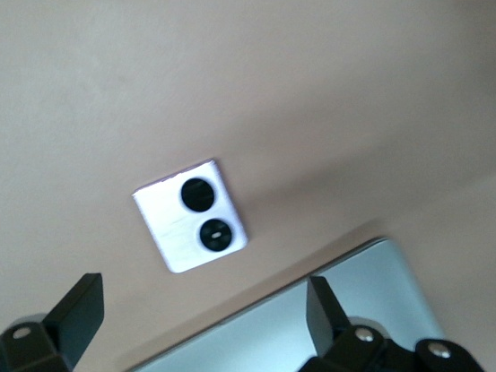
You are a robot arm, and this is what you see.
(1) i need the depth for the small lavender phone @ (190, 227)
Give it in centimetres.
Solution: It's about 31.4 cm away.
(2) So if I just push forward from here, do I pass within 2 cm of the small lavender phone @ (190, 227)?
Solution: no
